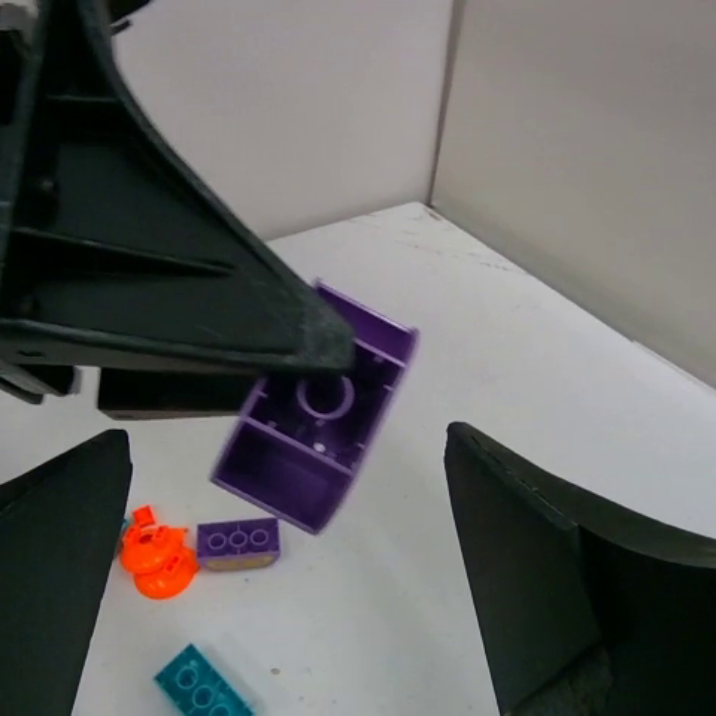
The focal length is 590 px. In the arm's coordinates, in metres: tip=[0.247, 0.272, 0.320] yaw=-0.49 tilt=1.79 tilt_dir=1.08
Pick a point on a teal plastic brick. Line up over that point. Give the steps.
Teal plastic brick: pixel (191, 682)
Where the gripper would land: (288, 438)
Offset right in the image ≈ -0.073 m
Offset up in the image ≈ 0.063 m (measured parallel to the ground, though from here the point appears below the landing spot)
Image right, in the arm's axes = (cos(yaw), sin(yaw)) = (cos(-0.49), sin(-0.49)) = (0.882, -0.471)
Image up, in the arm's axes = (-sin(yaw), cos(yaw)) = (0.471, 0.882)
Move = offset right × image right + offset up × image up = -0.073 × (0.882, -0.471) + 0.063 × (0.471, 0.882) = (-0.035, 0.090) m
New position = tip + move = (0.247, 0.272) + (-0.035, 0.090) = (0.212, 0.362) m
Distance to move = √((-0.035)² + 0.090²) = 0.097 m
Lined up already (within 0.02 m)? 0.097 ≥ 0.02, so no
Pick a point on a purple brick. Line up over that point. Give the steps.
Purple brick: pixel (248, 543)
Where the gripper would land: (288, 438)
Offset right in the image ≈ -0.045 m
Offset up in the image ≈ 0.162 m (measured parallel to the ground, though from here the point appears below the landing spot)
Image right, in the arm's axes = (cos(yaw), sin(yaw)) = (cos(-0.49), sin(-0.49)) = (0.882, -0.471)
Image up, in the arm's axes = (-sin(yaw), cos(yaw)) = (0.471, 0.882)
Move = offset right × image right + offset up × image up = -0.045 × (0.882, -0.471) + 0.162 × (0.471, 0.882) = (0.037, 0.164) m
New position = tip + move = (0.247, 0.272) + (0.037, 0.164) = (0.284, 0.436) m
Distance to move = √(0.037² + 0.164²) = 0.168 m
Lined up already (within 0.02 m)? 0.168 ≥ 0.02, so no
